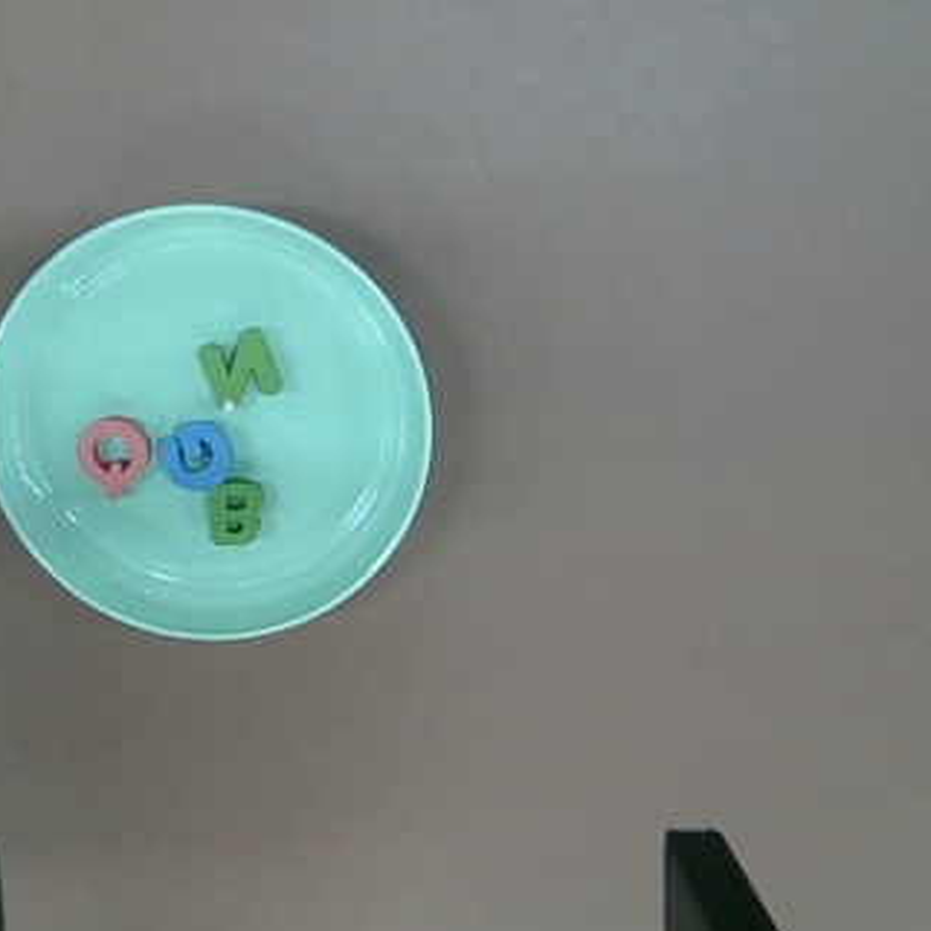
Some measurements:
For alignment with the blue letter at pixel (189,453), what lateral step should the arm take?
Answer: 0.084m left
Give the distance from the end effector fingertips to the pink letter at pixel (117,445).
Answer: 0.377m
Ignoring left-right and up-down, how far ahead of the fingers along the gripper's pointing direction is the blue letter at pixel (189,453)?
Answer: 0.352m
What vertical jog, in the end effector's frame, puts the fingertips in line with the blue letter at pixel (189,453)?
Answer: 0.014m up
